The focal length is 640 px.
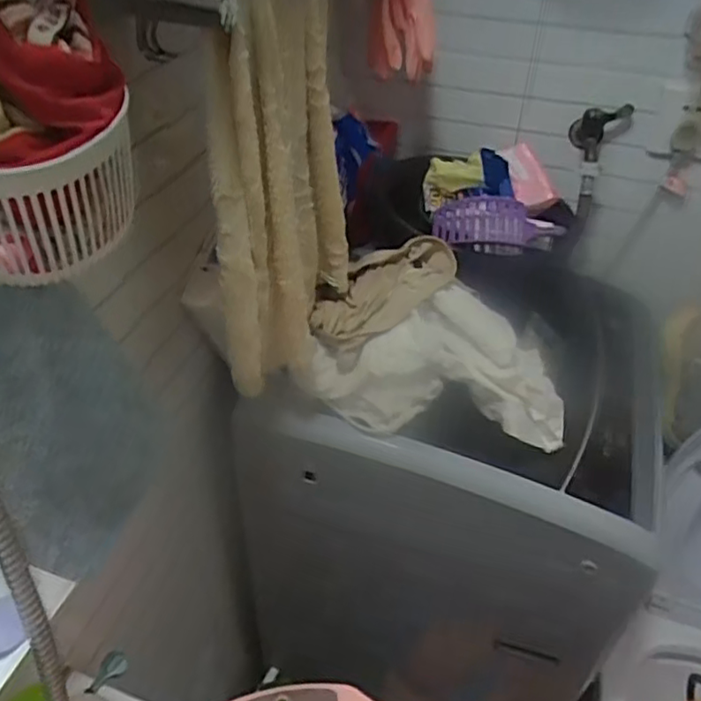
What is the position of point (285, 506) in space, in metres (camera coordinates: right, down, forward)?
(-0.084, 0.201, 0.826)

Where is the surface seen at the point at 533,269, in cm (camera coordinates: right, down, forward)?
(24.4, -10.8, 85.3)

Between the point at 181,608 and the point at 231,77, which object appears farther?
the point at 181,608

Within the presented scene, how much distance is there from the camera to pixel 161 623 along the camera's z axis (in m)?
1.199

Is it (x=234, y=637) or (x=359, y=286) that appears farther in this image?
(x=234, y=637)

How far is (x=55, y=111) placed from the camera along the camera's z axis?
32.9cm

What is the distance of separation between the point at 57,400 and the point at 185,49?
0.271 m

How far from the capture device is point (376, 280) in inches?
30.51

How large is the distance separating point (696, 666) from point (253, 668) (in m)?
0.782

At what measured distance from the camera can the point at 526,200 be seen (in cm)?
87.0

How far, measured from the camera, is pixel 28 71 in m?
0.320

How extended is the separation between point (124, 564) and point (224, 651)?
254 millimetres

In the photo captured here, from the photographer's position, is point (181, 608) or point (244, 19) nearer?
point (244, 19)

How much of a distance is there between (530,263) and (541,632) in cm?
48.7

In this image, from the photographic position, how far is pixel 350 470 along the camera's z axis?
726 mm

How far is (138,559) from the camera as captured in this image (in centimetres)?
117.6

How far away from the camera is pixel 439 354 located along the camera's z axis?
27.87 inches

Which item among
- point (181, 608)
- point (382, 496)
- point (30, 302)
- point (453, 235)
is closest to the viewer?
point (30, 302)

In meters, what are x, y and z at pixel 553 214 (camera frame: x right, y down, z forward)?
(0.291, -0.196, 0.918)

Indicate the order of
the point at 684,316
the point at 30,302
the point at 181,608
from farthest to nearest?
1. the point at 181,608
2. the point at 684,316
3. the point at 30,302

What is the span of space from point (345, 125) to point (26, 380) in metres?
0.501

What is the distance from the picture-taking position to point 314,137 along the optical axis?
0.608 meters

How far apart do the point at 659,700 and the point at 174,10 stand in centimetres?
120.3
